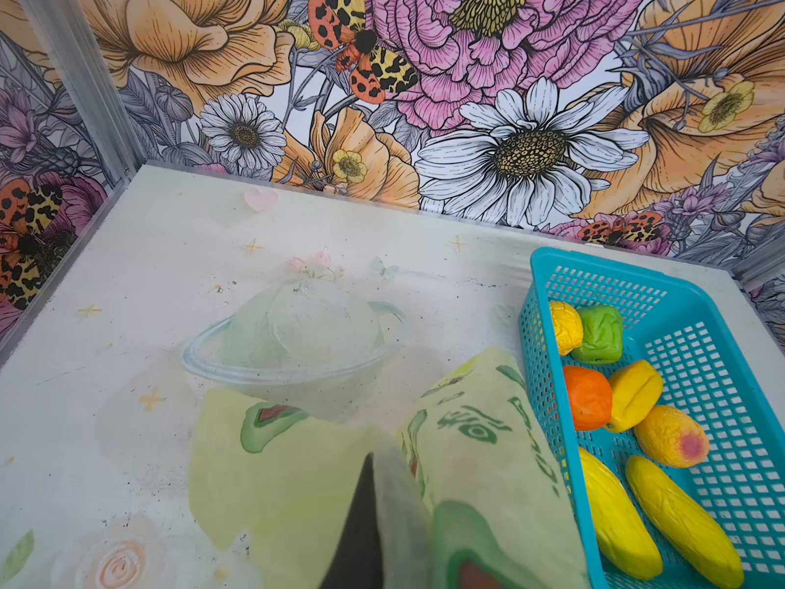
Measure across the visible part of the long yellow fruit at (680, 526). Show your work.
Physical size: about 4.6 cm
Edges: (667, 539), (701, 507)
Size in the image = sqrt((701 - 667)^2 + (539 - 507)^2) = 47 px
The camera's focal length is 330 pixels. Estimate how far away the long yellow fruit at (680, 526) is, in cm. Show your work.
Depth = focal length * physical size / size in the image = 330 * 4.6 / 47 = 32.3 cm
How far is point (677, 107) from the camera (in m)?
0.460
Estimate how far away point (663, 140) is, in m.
0.497
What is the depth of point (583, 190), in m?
0.572
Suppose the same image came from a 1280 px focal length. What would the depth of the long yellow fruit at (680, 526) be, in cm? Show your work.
Depth = focal length * physical size / size in the image = 1280 * 4.6 / 47 = 125.3 cm
